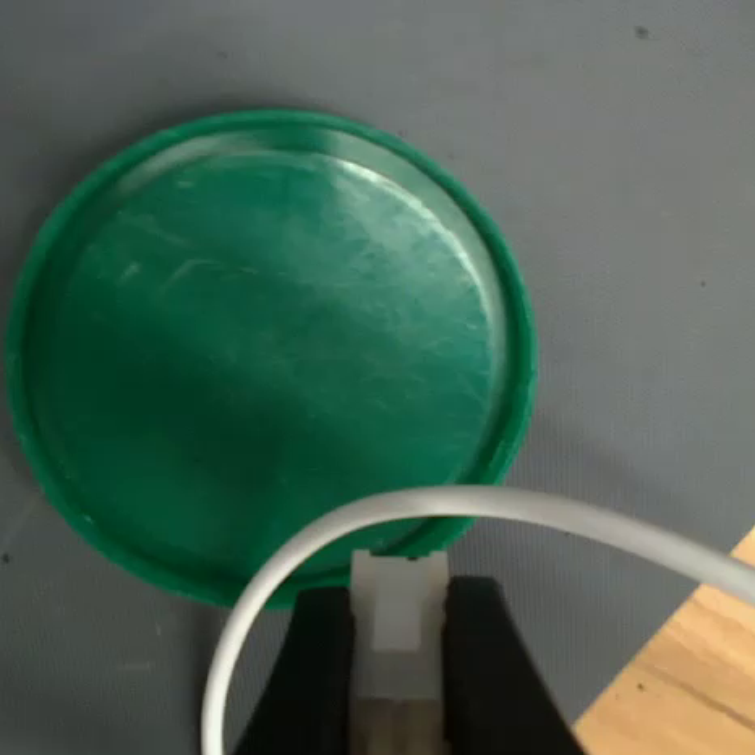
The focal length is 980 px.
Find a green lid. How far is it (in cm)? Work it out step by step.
Position in the image: (272, 324)
Edges: (22, 446), (496, 228)
Size in pixels = sqrt((496 - 22)**2 + (446 - 228)**2) = 522 px
Real size ~ 9.0 cm
Distance from the camera = focal length * real size / size in pixels = 980 * 9.0 / 522 = 16.9 cm
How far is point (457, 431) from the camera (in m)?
0.180
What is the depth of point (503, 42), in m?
0.159
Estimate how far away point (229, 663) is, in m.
0.191
